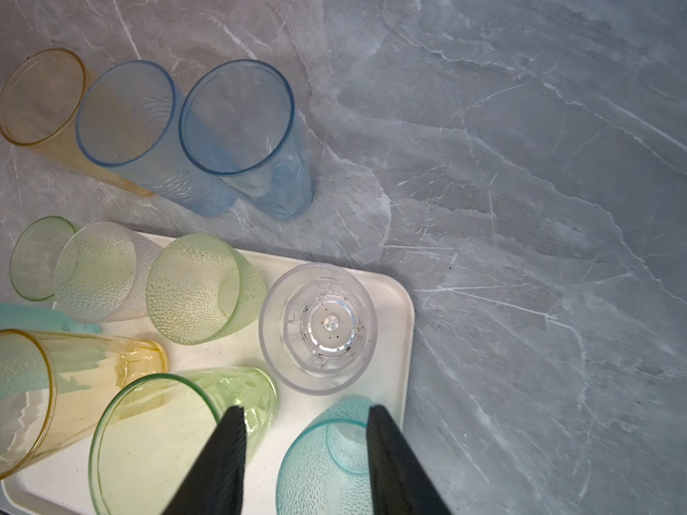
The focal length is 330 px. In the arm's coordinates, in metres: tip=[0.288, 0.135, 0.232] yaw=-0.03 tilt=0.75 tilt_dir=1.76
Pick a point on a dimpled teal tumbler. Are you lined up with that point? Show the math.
Dimpled teal tumbler: at (324, 503)
Going straight down, the gripper lands at: (354, 359)
Gap right in the image ≈ -0.013 m
Gap up in the image ≈ -0.063 m
Image right, in the arm's axes = (cos(yaw), sin(yaw)) = (cos(-0.03), sin(-0.03)) = (1.000, -0.030)
Image up, in the arm's axes = (-sin(yaw), cos(yaw)) = (0.030, 1.000)
Move = gap right × image right + gap up × image up = -0.013 × (1.000, -0.030) + (-0.063) × (0.030, 1.000) = (-0.015, -0.063) m
Target = tip + move = (0.288, 0.135) + (-0.015, -0.063) = (0.273, 0.072) m
Length of the move = √((-0.015)² + (-0.063)²) = 0.065 m
Lined up (within 0.02 m)? 0.065 ≥ 0.02, so no
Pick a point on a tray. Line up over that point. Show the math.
Tray: at (47, 489)
Going straight down, the gripper lands at: (354, 359)
Gap right in the image ≈ -0.312 m
Gap up in the image ≈ -0.118 m
Image right, in the arm's axes = (cos(yaw), sin(yaw)) = (cos(-0.03), sin(-0.03)) = (1.000, -0.030)
Image up, in the arm's axes = (-sin(yaw), cos(yaw)) = (0.030, 1.000)
Move = gap right × image right + gap up × image up = -0.312 × (1.000, -0.030) + (-0.118) × (0.030, 1.000) = (-0.316, -0.109) m
Target = tip + move = (0.288, 0.135) + (-0.316, -0.109) = (-0.028, 0.026) m
Length of the move = √((-0.316)² + (-0.109)²) = 0.334 m
Lined up already (within 0.02 m)? 0.334 ≥ 0.02, so no
